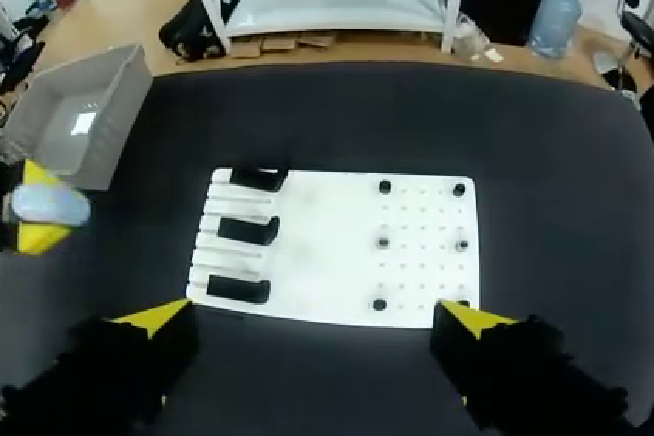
For the board, the width is 15.8 centimeters.
The board at column 328, row 271 and the case at column 53, row 206 sit about 24.4 centimeters from each other.
Of the grey box and the case, the one farther from the camera is the grey box.
